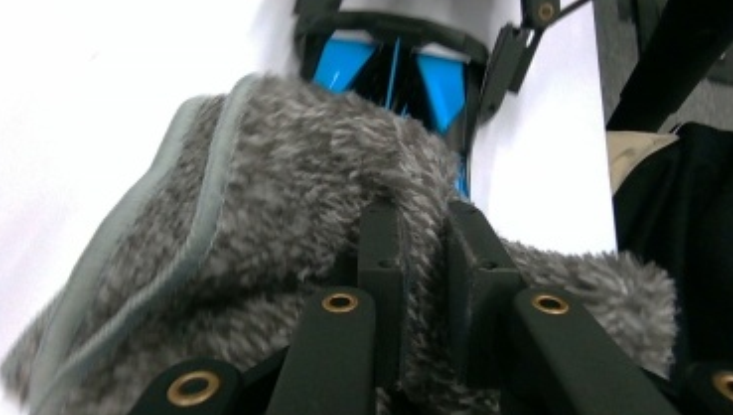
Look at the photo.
- sensor-to-cloth at pixel (x=287, y=213) distance: 9.0cm
- the point at (x=32, y=169) to the cloth at pixel (x=287, y=213) straight line: 12.4cm
- camera depth of the point at (x=32, y=169): 15.7cm
- the point at (x=517, y=171) observed depth: 17.2cm
- measured distance the point at (x=517, y=171) to the point at (x=243, y=306): 12.4cm
- estimated depth of the point at (x=261, y=348): 8.6cm
- range to the point at (x=243, y=306): 9.0cm
- farther one between the point at (x=346, y=298) and the point at (x=634, y=241): the point at (x=634, y=241)
